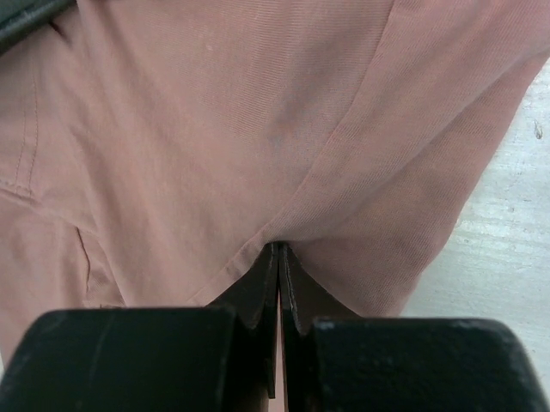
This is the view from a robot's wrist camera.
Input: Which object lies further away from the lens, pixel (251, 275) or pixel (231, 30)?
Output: pixel (231, 30)
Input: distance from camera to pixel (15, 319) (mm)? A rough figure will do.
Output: 213
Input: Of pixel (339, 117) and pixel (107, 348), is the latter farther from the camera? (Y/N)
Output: N.
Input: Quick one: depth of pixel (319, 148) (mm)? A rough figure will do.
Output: 130
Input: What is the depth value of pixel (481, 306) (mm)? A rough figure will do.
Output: 136
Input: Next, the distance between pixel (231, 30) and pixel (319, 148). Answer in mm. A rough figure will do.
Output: 55
